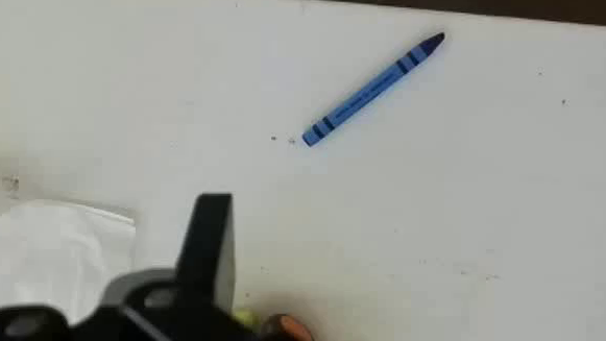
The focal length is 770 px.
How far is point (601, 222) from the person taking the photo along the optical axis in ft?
1.229

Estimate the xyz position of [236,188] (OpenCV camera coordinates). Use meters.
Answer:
(-0.035, 0.009, 0.396)

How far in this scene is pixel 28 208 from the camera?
399mm

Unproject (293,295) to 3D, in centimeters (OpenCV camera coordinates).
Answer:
(-0.5, 6.4, 39.8)

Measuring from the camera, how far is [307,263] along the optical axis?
0.396 metres

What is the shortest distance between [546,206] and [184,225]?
18.3 centimetres

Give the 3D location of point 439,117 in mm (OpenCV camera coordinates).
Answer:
(68, -27, 380)

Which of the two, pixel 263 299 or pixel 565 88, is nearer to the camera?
pixel 565 88

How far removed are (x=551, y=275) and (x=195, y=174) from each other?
185 mm

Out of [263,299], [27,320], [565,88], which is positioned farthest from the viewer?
[263,299]

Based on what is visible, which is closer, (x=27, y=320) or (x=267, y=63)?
(x=27, y=320)

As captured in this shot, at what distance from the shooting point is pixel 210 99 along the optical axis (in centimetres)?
39.3

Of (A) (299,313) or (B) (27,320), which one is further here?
(A) (299,313)

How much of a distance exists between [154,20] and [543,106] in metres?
0.201

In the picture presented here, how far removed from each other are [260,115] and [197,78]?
0.038 metres

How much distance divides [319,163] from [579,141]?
127mm

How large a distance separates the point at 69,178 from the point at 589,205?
0.266 meters

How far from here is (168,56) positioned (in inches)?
15.47

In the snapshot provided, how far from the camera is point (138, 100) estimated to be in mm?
397

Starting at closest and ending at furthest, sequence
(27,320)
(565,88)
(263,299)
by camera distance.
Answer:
1. (27,320)
2. (565,88)
3. (263,299)

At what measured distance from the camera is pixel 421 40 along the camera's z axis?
0.377 metres

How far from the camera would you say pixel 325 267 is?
15.54 inches

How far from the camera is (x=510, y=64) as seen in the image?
372 mm
